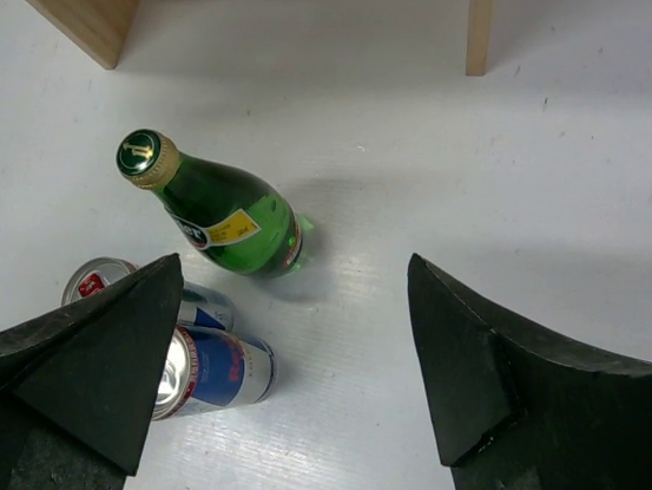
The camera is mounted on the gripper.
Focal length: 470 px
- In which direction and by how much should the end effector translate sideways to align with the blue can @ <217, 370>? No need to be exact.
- 5 cm left, more or less.
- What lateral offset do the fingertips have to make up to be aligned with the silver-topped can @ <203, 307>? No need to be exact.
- For the silver-topped can @ <203, 307>: 7 cm left.
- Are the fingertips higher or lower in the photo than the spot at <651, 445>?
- In the photo, the fingertips appear higher than the spot at <651, 445>.
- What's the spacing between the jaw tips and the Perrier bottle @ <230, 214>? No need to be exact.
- I estimate 13 cm.
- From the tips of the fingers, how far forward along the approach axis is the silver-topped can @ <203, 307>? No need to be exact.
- 8 cm forward.
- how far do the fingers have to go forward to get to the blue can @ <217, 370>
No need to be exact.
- Looks like 2 cm.
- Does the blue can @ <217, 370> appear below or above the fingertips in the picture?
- In the picture, the blue can @ <217, 370> is below the fingertips.
